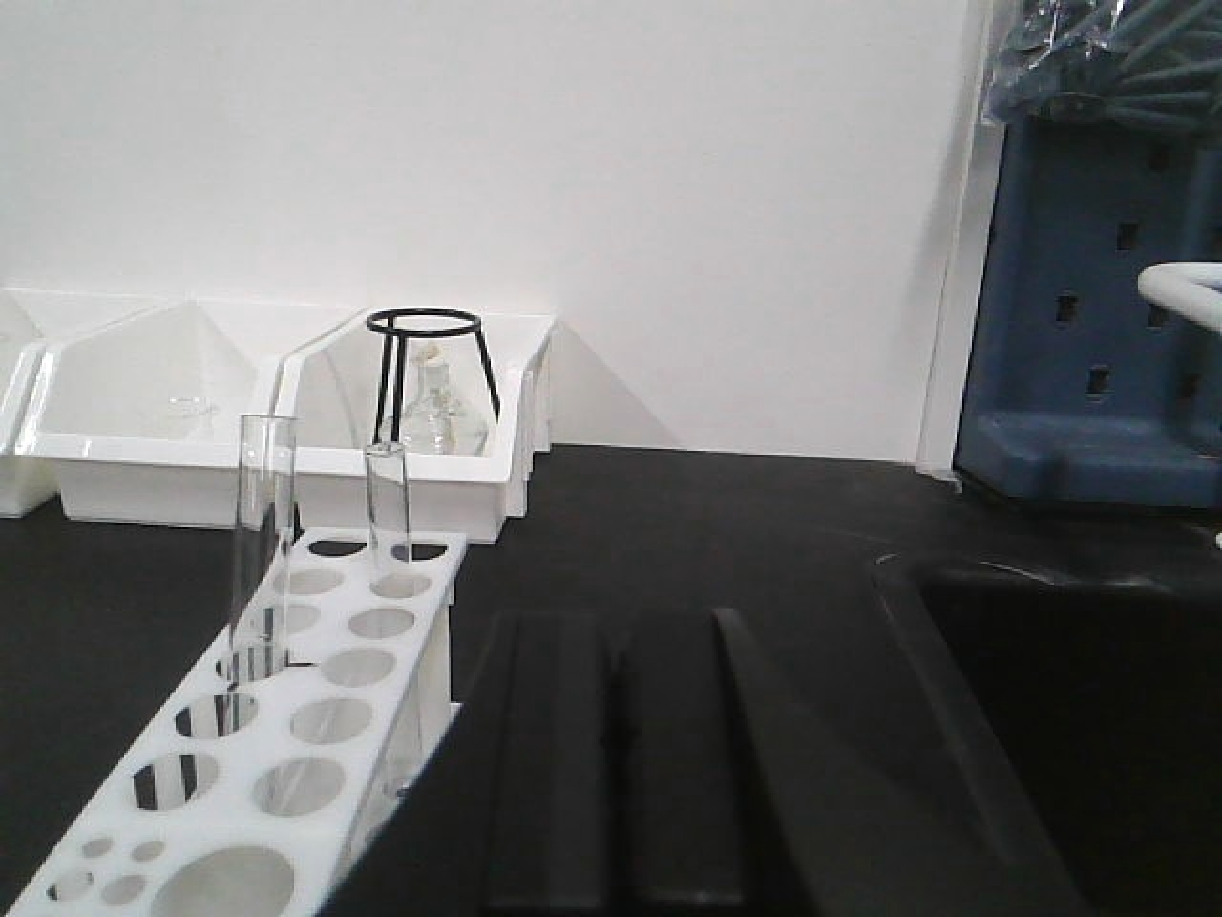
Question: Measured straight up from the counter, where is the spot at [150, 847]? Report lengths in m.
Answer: Its height is 0.097 m.

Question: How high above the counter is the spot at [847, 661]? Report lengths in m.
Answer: Its height is 0.000 m.

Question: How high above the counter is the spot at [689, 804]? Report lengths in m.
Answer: Its height is 0.218 m.

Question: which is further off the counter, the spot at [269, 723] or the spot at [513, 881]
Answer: It's the spot at [513, 881].

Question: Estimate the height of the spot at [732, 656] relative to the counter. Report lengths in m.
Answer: Its height is 0.218 m.

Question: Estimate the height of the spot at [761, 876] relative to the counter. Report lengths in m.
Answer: It's 0.218 m up.

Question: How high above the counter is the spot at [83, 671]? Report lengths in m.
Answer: It's 0.000 m up.

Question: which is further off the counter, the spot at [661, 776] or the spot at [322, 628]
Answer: The spot at [661, 776] is higher.

